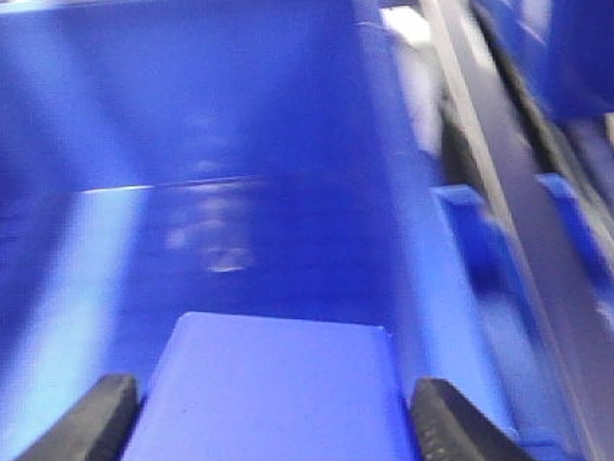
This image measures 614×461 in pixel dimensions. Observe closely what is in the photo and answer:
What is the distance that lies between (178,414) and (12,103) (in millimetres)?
551

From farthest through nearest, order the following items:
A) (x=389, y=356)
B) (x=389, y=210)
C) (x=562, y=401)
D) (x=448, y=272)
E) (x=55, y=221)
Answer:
(x=55, y=221) > (x=562, y=401) > (x=389, y=210) > (x=448, y=272) > (x=389, y=356)

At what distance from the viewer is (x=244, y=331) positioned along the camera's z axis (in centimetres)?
12.4

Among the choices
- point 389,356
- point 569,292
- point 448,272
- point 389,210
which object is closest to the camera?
point 389,356

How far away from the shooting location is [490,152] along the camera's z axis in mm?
609

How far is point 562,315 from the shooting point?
464 millimetres

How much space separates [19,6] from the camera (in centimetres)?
53.8

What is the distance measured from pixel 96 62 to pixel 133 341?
226mm

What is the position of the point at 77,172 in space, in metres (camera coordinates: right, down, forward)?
(-0.204, -0.051, 0.631)

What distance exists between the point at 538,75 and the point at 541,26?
45 millimetres

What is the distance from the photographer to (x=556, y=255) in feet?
1.658

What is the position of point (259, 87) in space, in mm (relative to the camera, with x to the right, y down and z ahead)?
(-39, -116, 584)

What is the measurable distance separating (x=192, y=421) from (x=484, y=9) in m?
0.801

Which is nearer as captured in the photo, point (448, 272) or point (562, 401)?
point (448, 272)

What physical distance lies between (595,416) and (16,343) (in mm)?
383

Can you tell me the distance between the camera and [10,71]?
22.38 inches

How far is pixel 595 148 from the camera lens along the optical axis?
25.17 inches

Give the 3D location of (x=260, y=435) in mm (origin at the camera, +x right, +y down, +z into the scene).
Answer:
(-6, 28, 98)

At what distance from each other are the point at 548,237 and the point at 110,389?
0.458 m

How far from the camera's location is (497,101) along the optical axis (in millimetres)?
666

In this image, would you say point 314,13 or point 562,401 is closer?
point 562,401

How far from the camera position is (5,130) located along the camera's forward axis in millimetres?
602

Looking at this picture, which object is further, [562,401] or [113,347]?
[113,347]
